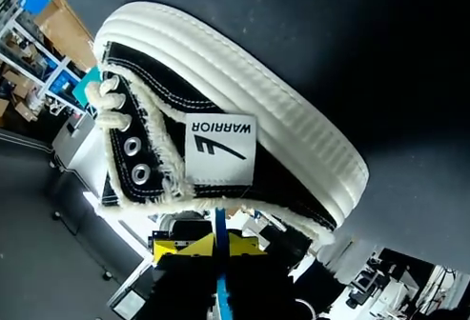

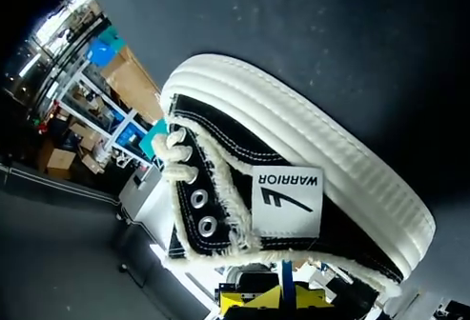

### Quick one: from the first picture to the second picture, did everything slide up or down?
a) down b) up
a

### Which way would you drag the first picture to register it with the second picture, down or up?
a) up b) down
b

